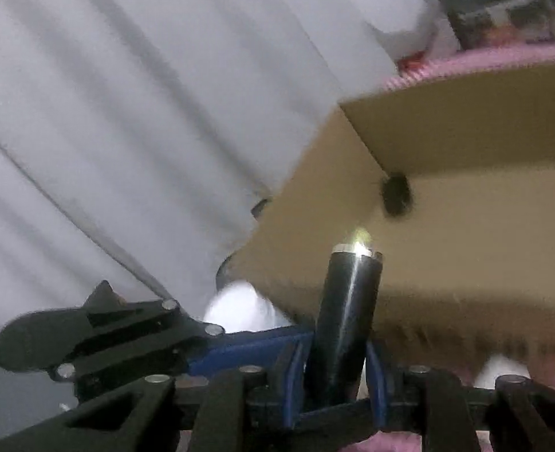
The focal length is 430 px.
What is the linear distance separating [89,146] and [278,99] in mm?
622

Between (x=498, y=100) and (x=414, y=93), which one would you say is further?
(x=414, y=93)

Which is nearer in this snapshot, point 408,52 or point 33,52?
point 33,52

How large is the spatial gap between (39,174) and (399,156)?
0.91 metres

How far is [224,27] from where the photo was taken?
122.3cm

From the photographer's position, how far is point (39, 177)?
957 millimetres

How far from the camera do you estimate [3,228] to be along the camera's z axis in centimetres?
91.0

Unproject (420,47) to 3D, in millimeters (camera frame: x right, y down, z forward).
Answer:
(520, -684, 1459)

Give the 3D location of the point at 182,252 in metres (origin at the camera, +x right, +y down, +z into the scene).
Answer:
(-0.282, 0.075, 1.255)

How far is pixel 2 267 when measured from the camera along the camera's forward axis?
2.997 ft

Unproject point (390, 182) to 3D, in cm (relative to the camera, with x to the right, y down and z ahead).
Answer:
(11.1, -4.4, 41.4)

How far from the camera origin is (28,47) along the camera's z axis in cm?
91.2

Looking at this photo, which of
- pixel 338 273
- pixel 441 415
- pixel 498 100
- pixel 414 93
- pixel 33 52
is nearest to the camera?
pixel 441 415

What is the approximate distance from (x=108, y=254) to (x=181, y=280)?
0.25 meters

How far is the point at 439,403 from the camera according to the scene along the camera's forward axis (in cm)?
7.6

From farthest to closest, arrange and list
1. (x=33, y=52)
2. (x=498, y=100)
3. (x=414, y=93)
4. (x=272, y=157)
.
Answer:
(x=272, y=157) → (x=33, y=52) → (x=414, y=93) → (x=498, y=100)

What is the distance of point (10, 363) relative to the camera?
133mm

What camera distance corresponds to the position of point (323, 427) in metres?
0.11

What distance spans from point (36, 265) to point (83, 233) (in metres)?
0.15

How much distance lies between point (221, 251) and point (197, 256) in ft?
0.31

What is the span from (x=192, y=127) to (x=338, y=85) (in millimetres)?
593

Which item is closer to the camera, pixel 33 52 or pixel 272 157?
pixel 33 52

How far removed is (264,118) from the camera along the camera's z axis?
1365 millimetres
